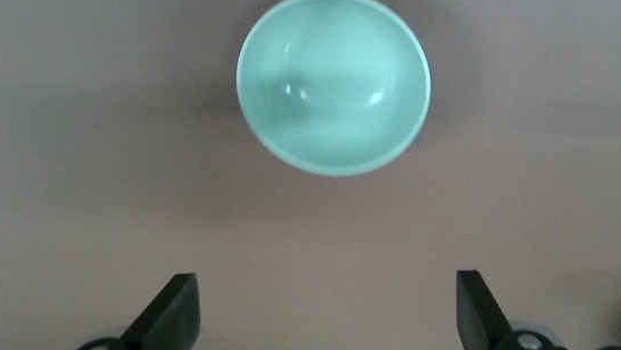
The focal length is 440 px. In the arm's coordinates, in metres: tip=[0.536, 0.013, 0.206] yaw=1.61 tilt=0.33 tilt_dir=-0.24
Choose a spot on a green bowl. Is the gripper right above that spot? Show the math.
Green bowl: at (334, 78)
Spot straight below the gripper: (364, 85)
Offset right in the image ≈ -0.025 m
Offset up in the image ≈ 0.005 m
Image right, in the arm's axes = (cos(yaw), sin(yaw)) = (cos(1.61), sin(1.61)) = (-0.039, 0.999)
Image up, in the arm's axes = (-sin(yaw), cos(yaw)) = (-0.999, -0.039)
Move = offset right × image right + offset up × image up = -0.025 × (-0.039, 0.999) + 0.005 × (-0.999, -0.039) = (-0.004, -0.025) m
Goal = tip + move = (0.536, 0.013) + (-0.004, -0.025) = (0.532, -0.012) m
Length of the move = √((-0.004)² + (-0.025)²) = 0.025 m
Lined up (within 0.02 m)? 0.025 ≥ 0.02, so no
